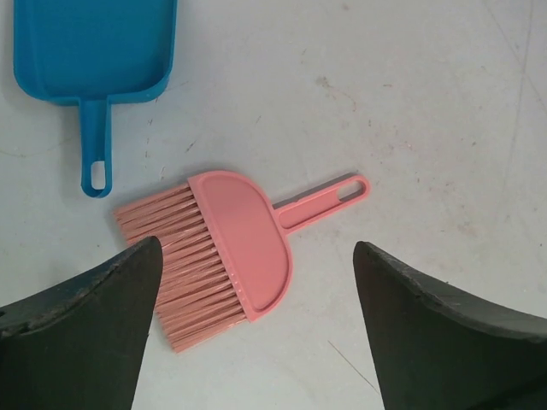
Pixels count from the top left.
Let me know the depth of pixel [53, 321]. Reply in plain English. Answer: Its depth is about 7.2 centimeters.
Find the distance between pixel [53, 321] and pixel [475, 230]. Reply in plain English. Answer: Approximately 32.4 centimeters.
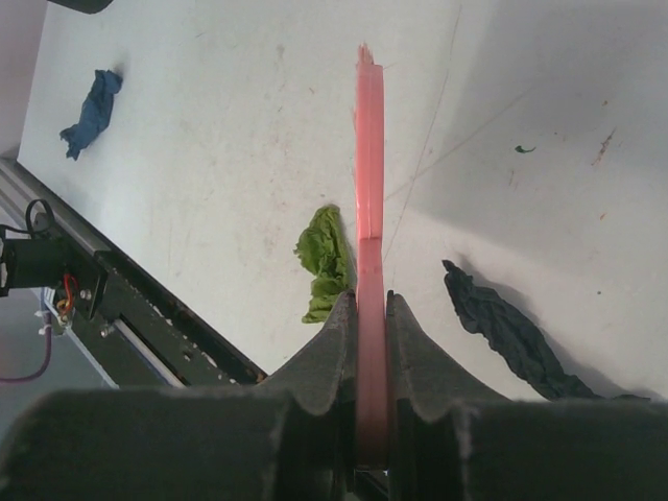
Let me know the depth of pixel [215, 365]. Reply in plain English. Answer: Its depth is about 45.0 centimeters.
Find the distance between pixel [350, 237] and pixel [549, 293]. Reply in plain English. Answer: Approximately 15.4 centimeters.
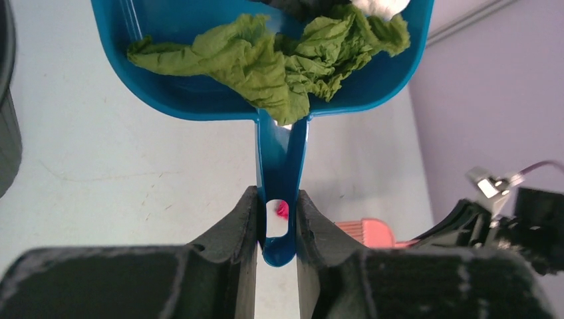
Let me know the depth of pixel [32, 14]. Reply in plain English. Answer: Its depth is about 36.2 centimeters.
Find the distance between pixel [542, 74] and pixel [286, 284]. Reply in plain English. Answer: Approximately 74.9 centimeters.
